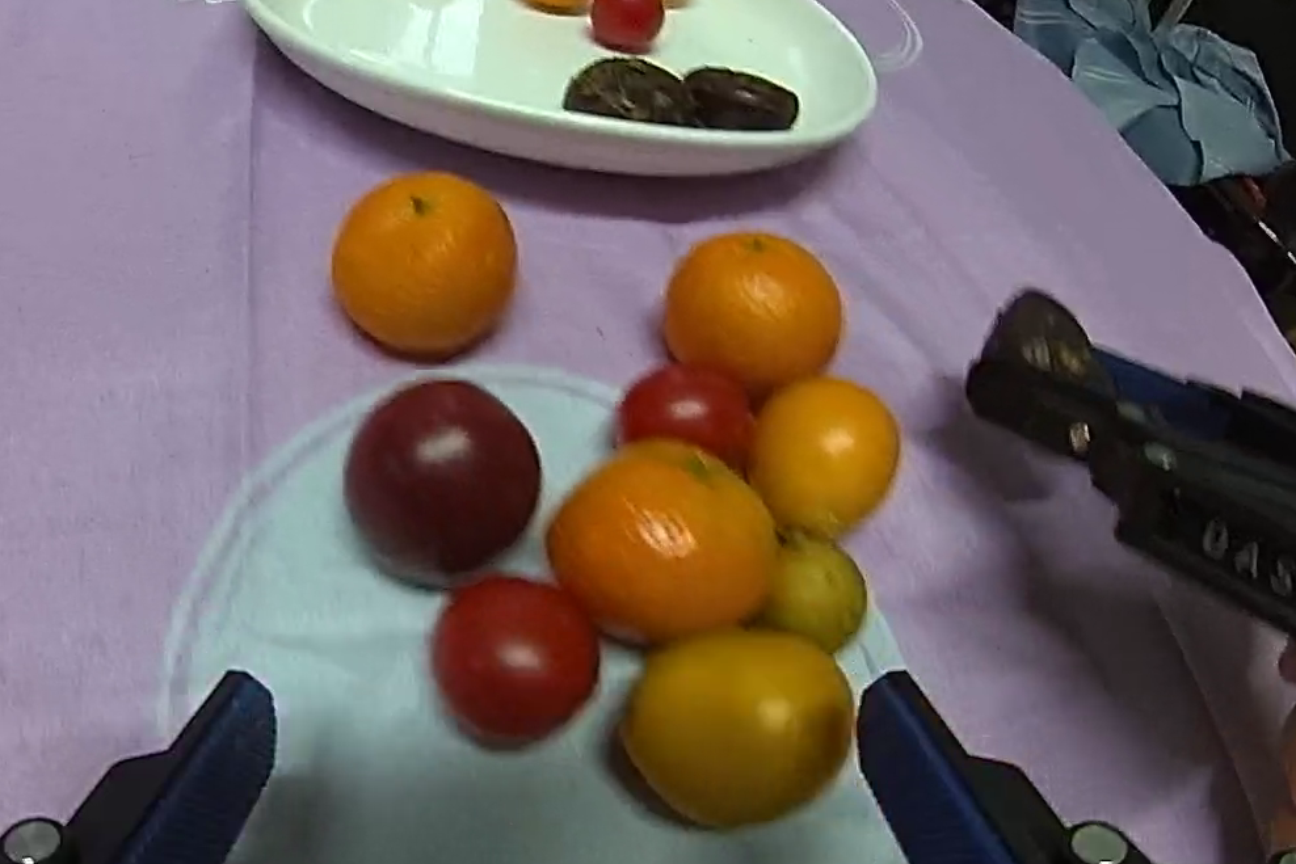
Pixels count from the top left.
[request] Give your best guess for how wide the small dark red tomato located at 514,645 is. Roughly is fine. Reply in plain English.
[reply] Around 3 centimetres, I'd say.
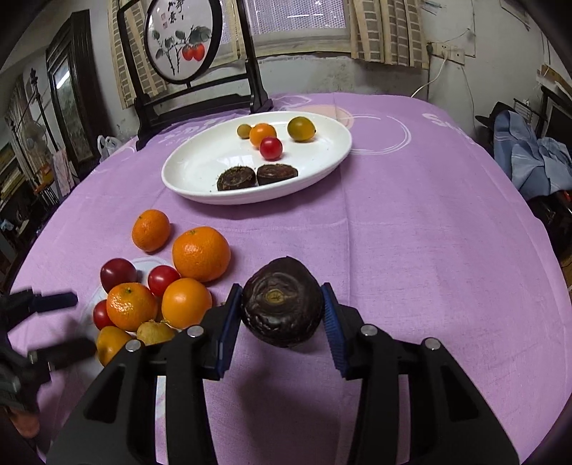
[request] Give your best guess for how wide the dark brown fruit located at 282,299 is. Roughly is fine. Reply in plain English.
[reply] Around 4 centimetres, I'd say.
